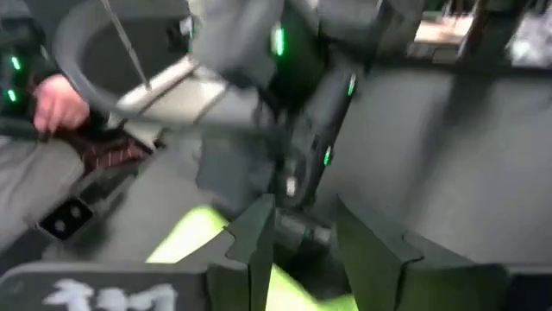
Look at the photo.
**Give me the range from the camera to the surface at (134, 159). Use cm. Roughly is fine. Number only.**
78

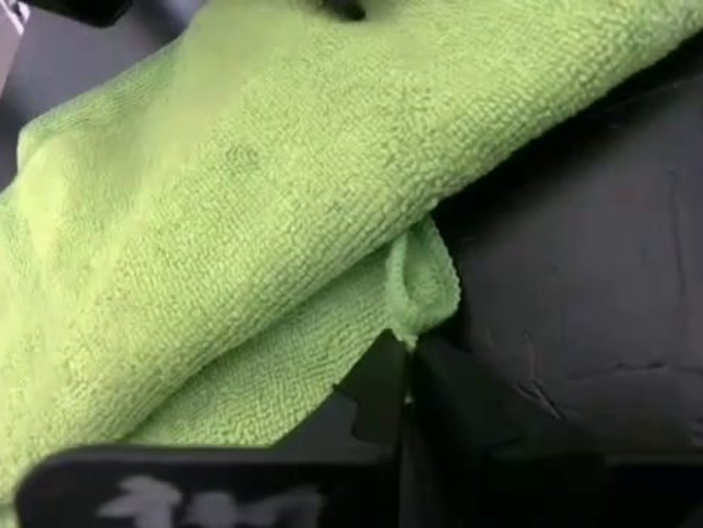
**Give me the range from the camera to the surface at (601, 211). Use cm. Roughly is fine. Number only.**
9

